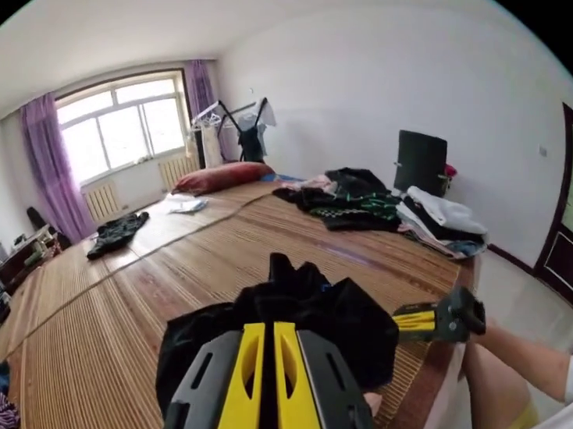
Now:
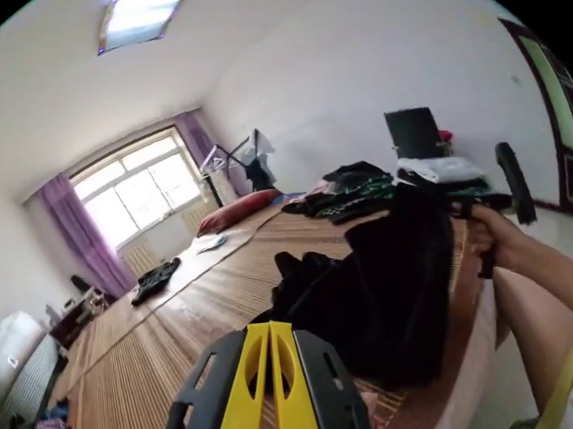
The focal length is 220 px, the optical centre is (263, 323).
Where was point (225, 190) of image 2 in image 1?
[212, 149]
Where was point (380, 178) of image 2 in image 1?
[384, 196]
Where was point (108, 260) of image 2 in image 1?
[69, 195]
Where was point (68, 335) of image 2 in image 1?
[13, 279]
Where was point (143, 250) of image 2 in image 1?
[108, 192]
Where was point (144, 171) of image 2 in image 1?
[133, 107]
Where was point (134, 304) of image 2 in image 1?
[90, 258]
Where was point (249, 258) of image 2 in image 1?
[225, 236]
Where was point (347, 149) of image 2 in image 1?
[346, 146]
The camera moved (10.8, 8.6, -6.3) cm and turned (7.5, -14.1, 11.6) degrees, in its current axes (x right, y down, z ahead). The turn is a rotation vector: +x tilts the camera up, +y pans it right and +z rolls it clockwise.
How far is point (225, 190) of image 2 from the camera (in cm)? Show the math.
Match in image 1: (212, 149)
Lens distortion: too large to triangulate
Depth by eye ≈ 411.3 cm
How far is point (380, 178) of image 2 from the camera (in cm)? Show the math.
Match in image 1: (384, 196)
Lens distortion: too large to triangulate
Depth by eye ≈ 103.6 cm
